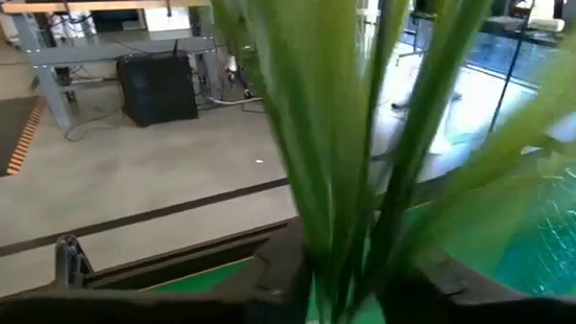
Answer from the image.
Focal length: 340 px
the spot at (104, 132) depth estimate = 2.79 m
the spot at (53, 187) distance from lens = 2.11 m
farther from viewpoint the spot at (321, 217) vs the spot at (92, 138) = the spot at (92, 138)
distance camera to the spot at (138, 177) = 2.19 m
measured distance the spot at (104, 132) to the spot at (53, 187) = 0.79 m
